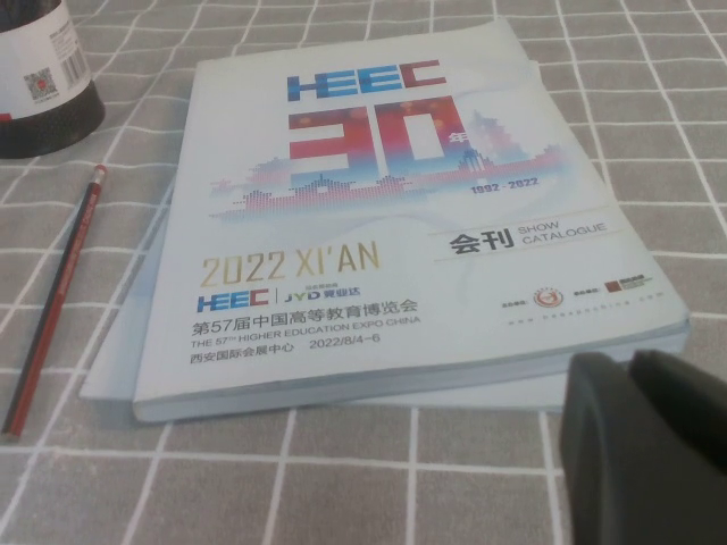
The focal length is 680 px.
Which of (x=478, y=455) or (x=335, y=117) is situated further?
(x=335, y=117)

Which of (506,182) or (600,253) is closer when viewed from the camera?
(600,253)

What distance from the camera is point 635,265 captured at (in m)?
0.284

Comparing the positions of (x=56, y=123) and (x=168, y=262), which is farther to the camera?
(x=56, y=123)

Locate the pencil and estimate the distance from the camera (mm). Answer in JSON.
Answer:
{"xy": [51, 301], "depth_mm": 320}

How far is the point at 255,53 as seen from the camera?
20.01 inches

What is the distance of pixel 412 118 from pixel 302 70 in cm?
9.6

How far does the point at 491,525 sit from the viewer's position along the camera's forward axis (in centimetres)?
22.8

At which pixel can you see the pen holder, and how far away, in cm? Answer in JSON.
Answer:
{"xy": [39, 80], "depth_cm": 40.4}

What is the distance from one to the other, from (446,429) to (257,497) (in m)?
0.073

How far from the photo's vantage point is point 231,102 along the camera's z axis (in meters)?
0.422

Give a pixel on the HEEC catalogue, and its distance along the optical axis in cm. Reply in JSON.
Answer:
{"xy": [398, 192], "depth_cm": 34.0}

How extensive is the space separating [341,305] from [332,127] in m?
0.144

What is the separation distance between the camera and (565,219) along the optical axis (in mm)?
311

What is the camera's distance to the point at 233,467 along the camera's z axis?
0.828ft

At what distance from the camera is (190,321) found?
287 mm

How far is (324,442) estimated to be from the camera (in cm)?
25.7

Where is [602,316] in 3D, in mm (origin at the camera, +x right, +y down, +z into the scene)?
(96, 14, 267)

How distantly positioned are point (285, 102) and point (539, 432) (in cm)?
25.6

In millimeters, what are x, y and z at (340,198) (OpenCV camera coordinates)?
(-7, -41, 341)
